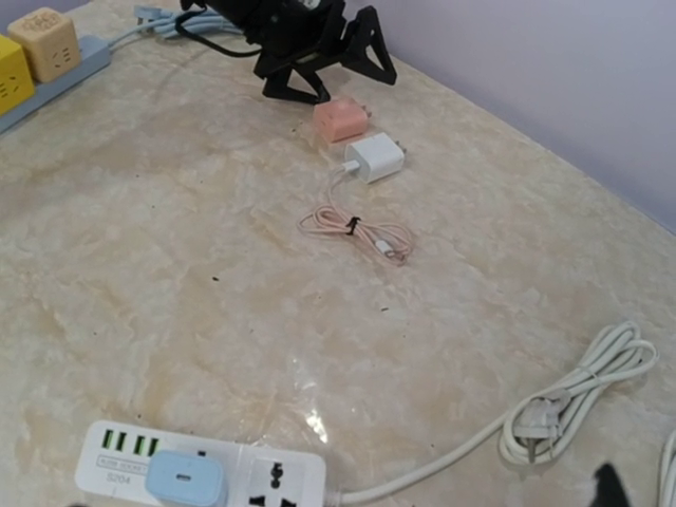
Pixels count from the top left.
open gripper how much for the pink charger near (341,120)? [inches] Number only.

2.2

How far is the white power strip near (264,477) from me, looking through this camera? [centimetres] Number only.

32.3

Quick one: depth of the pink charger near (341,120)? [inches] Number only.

21.6

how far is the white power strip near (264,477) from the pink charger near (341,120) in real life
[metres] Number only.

0.362

